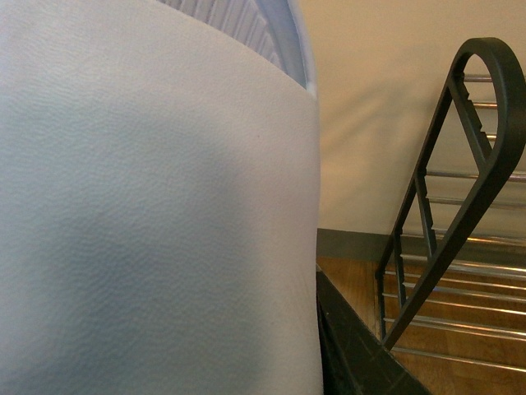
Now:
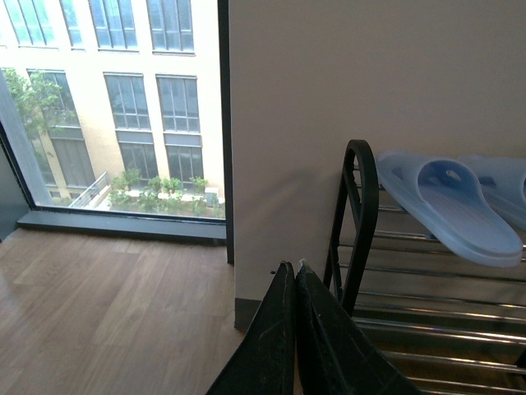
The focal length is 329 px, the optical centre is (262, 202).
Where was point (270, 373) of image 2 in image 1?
on the gripper
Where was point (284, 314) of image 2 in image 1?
on the gripper
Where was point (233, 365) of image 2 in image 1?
on the gripper
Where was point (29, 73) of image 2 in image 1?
out of view
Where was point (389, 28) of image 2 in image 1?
out of view
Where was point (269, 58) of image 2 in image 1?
out of view
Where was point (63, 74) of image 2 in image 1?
out of view
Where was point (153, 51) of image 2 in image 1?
out of view
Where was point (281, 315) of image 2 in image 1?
on the gripper
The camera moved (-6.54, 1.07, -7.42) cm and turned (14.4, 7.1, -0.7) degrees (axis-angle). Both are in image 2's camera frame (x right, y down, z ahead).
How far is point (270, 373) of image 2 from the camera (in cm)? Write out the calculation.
Same point in image 1: it moves with the camera, so can't triangulate
Depth by eye ≈ 5.9 cm
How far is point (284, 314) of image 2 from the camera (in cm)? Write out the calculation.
Same point in image 1: it moves with the camera, so can't triangulate
Depth by eye ≈ 7.3 cm
